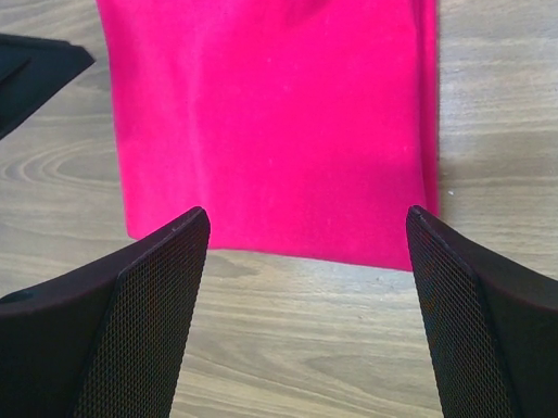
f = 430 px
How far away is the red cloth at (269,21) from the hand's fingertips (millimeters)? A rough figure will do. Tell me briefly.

Measured from the fingertips, the red cloth at (269,21) is 146 mm away.

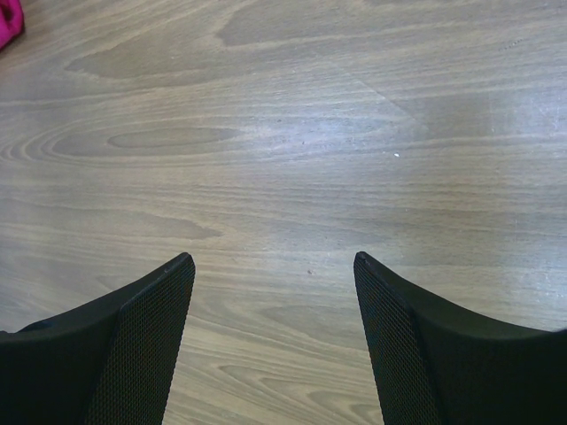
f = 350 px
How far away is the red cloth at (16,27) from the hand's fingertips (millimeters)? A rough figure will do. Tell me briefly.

Measured from the fingertips, the red cloth at (16,27) is 401 mm away.

